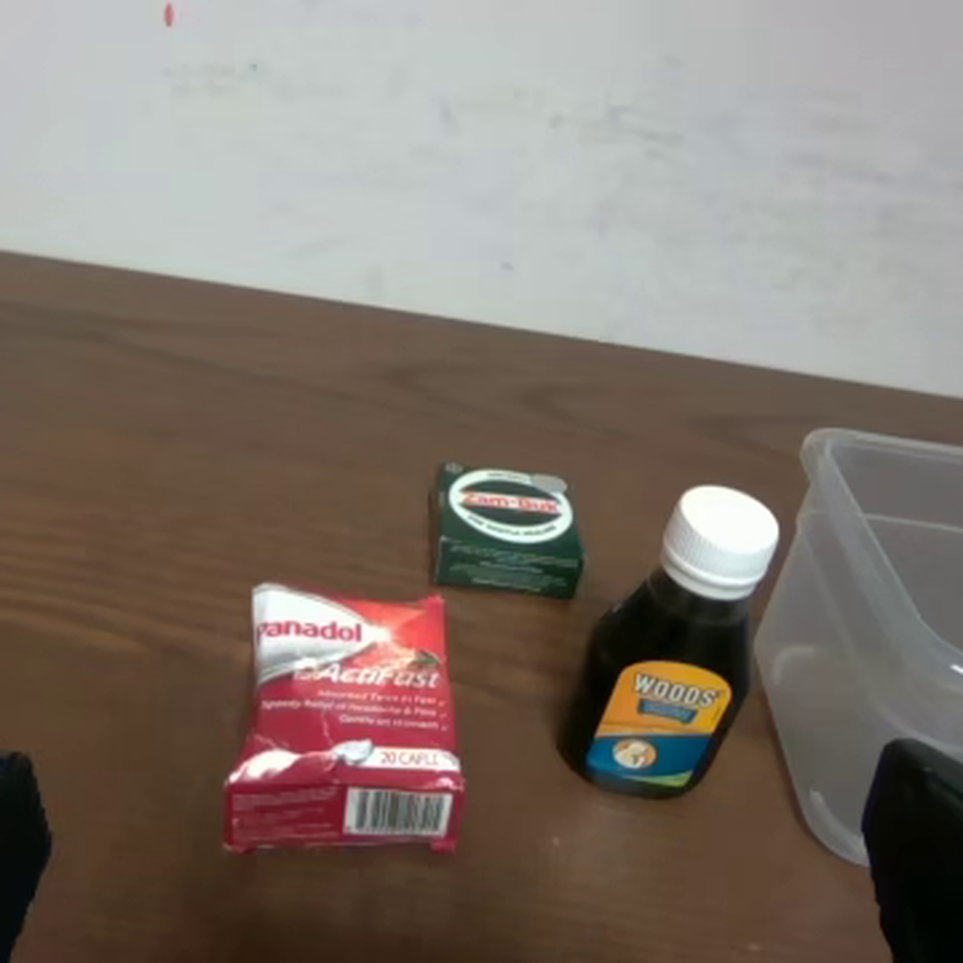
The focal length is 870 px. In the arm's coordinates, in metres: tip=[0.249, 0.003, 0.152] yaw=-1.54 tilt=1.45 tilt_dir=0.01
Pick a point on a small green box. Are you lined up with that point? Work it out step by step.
Small green box: pixel (509, 544)
Spot straight below the gripper: below the picture
Offset right in the picture: about 0.053 m
Offset up in the picture: about 0.232 m
Picture right, in the arm's axes = (cos(yaw), sin(yaw)) = (cos(-1.54), sin(-1.54)) = (0.031, -1.000)
Picture up, in the arm's axes = (-sin(yaw), cos(yaw)) = (1.000, 0.031)
Move = offset right * picture right + offset up * picture up = 0.053 * (0.031, -1.000) + 0.232 * (1.000, 0.031) = (0.234, -0.046) m
Target = tip + move = (0.249, 0.003) + (0.234, -0.046) = (0.483, -0.043) m
Length of the move = sqrt(0.234^2 + (-0.046)^2) = 0.238 m
Lined up (within 0.02 m)? 0.238 >= 0.02, so no
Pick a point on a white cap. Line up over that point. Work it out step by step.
White cap: pixel (723, 533)
Spot straight below the gripper: below the picture
Offset right in the picture: about 0.088 m
Offset up in the picture: about 0.131 m
Picture right, in the arm's axes = (cos(yaw), sin(yaw)) = (cos(-1.54), sin(-1.54)) = (0.031, -1.000)
Picture up, in the arm's axes = (-sin(yaw), cos(yaw)) = (1.000, 0.031)
Move = offset right * picture right + offset up * picture up = 0.088 * (0.031, -1.000) + 0.131 * (1.000, 0.031) = (0.134, -0.084) m
Target = tip + move = (0.249, 0.003) + (0.134, -0.084) = (0.383, -0.081) m
Length of the move = sqrt(0.134^2 + (-0.084)^2) = 0.158 m
Lined up before moving (within 0.02 m)? 0.158 >= 0.02, so no
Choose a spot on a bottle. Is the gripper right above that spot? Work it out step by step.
Bottle: pixel (662, 686)
Spot straight below the gripper: below the picture
Offset right in the picture: about 0.087 m
Offset up in the picture: about 0.127 m
Picture right, in the arm's axes = (cos(yaw), sin(yaw)) = (cos(-1.54), sin(-1.54)) = (0.031, -1.000)
Picture up, in the arm's axes = (-sin(yaw), cos(yaw)) = (1.000, 0.031)
Move = offset right * picture right + offset up * picture up = 0.087 * (0.031, -1.000) + 0.127 * (1.000, 0.031) = (0.130, -0.083) m
Target = tip + move = (0.249, 0.003) + (0.130, -0.083) = (0.379, -0.080) m
Length of the move = sqrt(0.130^2 + (-0.083)^2) = 0.154 m
Lined up (within 0.02 m)? 0.154 >= 0.02, so no
